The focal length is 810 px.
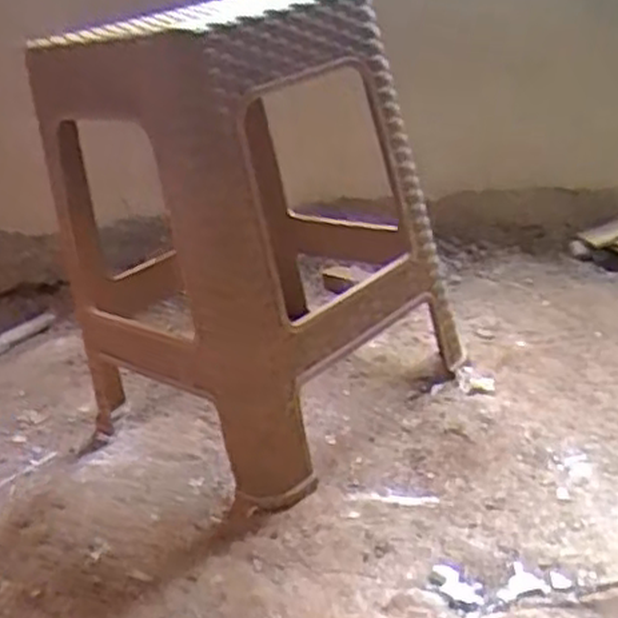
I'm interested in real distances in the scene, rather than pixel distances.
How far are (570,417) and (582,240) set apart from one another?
537mm

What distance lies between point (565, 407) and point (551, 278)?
17.12 inches

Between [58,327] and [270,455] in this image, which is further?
[58,327]

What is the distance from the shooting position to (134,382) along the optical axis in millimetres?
1144

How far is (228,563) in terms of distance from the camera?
30.18 inches

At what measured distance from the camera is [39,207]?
148.1cm

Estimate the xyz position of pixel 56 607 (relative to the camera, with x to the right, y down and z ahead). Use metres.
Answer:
(-0.242, 0.287, 0.777)

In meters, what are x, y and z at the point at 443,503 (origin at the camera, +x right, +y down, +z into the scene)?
(0.135, 0.196, 0.801)

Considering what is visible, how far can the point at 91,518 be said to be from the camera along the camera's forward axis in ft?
2.845

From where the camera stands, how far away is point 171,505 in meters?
0.870

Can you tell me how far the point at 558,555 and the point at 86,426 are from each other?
2.074 ft

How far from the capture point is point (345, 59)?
31.93 inches

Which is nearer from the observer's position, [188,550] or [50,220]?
[188,550]

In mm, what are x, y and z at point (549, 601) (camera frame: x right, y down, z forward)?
(202, 246, 666)

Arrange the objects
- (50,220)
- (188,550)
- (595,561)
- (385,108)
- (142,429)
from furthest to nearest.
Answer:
(50,220) > (142,429) > (385,108) > (188,550) > (595,561)

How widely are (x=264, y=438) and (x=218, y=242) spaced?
21.1cm

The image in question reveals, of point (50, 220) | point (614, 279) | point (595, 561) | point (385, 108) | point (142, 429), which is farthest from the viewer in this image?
point (50, 220)

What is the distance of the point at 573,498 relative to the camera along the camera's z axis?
789 mm

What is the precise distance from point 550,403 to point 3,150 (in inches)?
42.61

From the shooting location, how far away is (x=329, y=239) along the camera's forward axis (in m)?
1.116

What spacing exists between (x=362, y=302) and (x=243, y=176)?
0.720 feet

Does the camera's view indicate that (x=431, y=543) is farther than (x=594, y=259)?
No

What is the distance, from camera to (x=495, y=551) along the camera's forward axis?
733 millimetres
